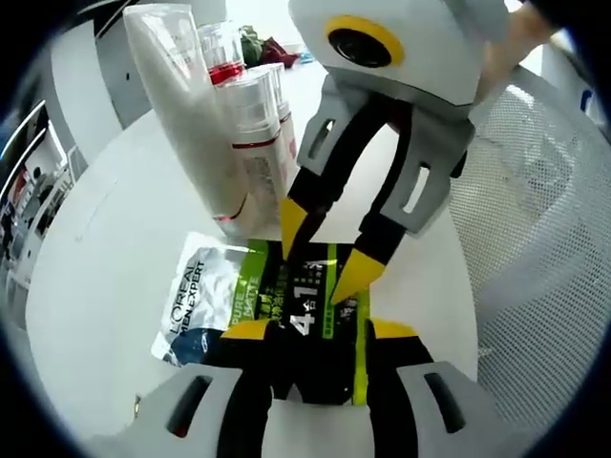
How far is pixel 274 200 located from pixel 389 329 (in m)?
0.113

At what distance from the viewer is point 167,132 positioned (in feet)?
0.258

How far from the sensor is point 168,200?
21.5 centimetres

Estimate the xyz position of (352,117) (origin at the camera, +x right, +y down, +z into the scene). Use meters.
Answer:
(0.023, -0.060, 0.095)

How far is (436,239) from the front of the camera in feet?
0.523

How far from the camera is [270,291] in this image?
0.446ft

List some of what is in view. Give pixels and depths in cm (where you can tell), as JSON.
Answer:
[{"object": "white worktop", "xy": [105, 286]}, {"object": "tall white Revitalift tube", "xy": [181, 105], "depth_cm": 6.9}, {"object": "black-and-green sachet", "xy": [310, 315], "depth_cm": 12.5}]

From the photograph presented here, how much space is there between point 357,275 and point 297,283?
0.048 metres

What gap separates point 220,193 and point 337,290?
9.8 centimetres

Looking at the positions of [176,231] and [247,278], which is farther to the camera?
[176,231]

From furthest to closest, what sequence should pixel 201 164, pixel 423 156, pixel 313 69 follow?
pixel 313 69
pixel 201 164
pixel 423 156

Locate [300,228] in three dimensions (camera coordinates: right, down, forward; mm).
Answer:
(-6, 0, 128)

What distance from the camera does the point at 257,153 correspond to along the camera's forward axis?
11.3 cm

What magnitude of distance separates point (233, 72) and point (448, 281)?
225mm

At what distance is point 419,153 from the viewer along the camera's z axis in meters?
0.077

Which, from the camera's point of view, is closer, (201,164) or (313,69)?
(201,164)

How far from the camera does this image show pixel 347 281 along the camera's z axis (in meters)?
0.112

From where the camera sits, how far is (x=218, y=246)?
0.165 meters
